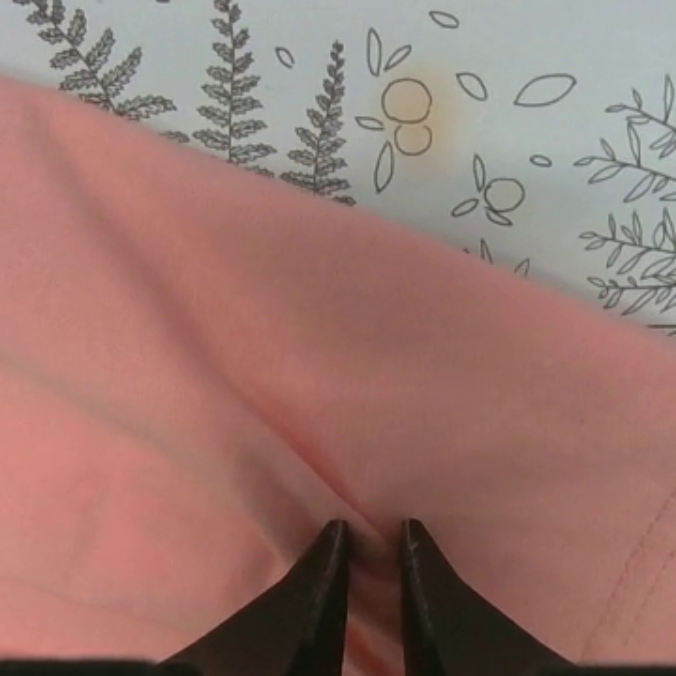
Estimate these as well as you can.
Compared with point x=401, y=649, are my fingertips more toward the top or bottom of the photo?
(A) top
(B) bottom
(A) top
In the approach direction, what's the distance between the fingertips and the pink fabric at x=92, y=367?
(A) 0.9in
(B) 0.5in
(A) 0.9in
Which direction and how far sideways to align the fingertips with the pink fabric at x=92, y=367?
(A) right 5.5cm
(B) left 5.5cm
(B) left 5.5cm
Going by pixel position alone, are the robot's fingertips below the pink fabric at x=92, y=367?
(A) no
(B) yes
(B) yes
